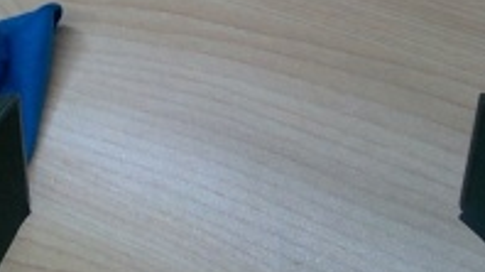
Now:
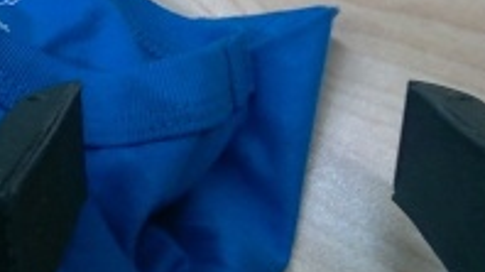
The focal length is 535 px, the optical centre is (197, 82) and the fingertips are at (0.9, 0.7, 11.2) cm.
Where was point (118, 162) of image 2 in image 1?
out of view
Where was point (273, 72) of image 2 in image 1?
[17, 46]
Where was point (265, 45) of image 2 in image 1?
[13, 30]
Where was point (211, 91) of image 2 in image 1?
out of view
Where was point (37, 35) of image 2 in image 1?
out of view
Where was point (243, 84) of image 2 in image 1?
out of view
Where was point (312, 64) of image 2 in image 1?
[39, 38]
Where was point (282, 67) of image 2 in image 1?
[22, 42]
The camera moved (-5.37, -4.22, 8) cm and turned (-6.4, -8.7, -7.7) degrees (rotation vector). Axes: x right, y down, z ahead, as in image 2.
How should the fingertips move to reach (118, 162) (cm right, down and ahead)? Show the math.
Same point in image 1: out of view, so can't triangulate
Estimated depth ≈ 9.5 cm
Right of the camera = (x - centre x) × depth / focal length = (118 - 197) × 9.5 / 535 = -1.4 cm
Down from the camera = (y - centre y) × depth / focal length = (162 - 82) × 9.5 / 535 = 1.4 cm
From the fingertips = (right, down, depth) - fingertips = (-1.4, 1.4, 9.5) - (0.9, 0.7, 11.2) = (-2.3, 0.7, -1.7) cm
Between the fingers? maybe
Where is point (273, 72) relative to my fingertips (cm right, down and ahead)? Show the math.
Same point in image 1: (17, 46)
Lens distortion: small
Without the rotation = (17, 46) rotated by (6.4, 8.7, 7.7) degrees = (112, -30)
Parallax in x = 112 - 273 = -161 px
Pixels from centre = 112 - 197 = -85 px
Depth = (focal length × move right - pixels from centre × move ahead) / parallax = (535 × (-5.37) - (-85) × 8) / (-161) = (-2872.95 - (-680)) / (-161) = -2192.95 / (-161) = 13.6 cm
Right of the camera = (x - centre x) × depth / focal length = (273 - 197) × 13.6 / 535 = 1.9 cm
Down from the camera = (y - centre y) × depth / focal length = (72 - 82) × 13.6 / 535 = -0.3 cm
From the fingertips = (right, down, depth) - fingertips = (1.9, -0.3, 13.6) - (0.9, 0.7, 11.2) = (1.0, -1.0, 2.4) cm
Between the fingers? no
